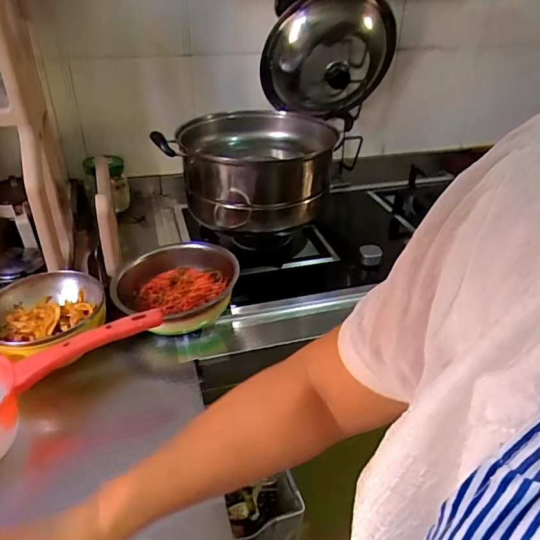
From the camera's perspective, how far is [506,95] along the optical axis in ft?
4.372

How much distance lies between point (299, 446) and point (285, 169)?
0.507 metres

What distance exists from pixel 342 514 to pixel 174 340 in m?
0.897

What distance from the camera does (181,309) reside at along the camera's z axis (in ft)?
2.408

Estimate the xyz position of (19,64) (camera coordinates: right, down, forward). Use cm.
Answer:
(-35.3, -29.0, 65.7)

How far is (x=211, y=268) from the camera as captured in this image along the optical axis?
821mm

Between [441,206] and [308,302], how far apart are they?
54.9cm

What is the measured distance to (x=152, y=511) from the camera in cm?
32.6

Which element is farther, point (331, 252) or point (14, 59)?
point (331, 252)

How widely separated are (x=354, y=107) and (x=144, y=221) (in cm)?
56.1

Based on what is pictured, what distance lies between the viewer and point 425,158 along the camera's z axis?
1.333m

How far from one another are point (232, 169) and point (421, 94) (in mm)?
709

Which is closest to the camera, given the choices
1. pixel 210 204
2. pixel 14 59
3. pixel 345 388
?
pixel 345 388

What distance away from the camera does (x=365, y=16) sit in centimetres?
103.6

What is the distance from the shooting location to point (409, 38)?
1126mm

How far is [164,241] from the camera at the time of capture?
3.385 feet

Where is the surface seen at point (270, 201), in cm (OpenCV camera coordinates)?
(0.2, -12.3, 83.3)

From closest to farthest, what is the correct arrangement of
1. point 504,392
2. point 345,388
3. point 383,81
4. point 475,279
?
point 504,392 < point 475,279 < point 345,388 < point 383,81

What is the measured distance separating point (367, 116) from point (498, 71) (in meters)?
0.442

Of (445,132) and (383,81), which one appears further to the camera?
(445,132)

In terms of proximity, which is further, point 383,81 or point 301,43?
point 383,81

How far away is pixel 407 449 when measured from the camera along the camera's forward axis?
229 millimetres

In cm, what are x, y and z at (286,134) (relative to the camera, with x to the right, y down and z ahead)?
(3.5, -28.2, 96.7)
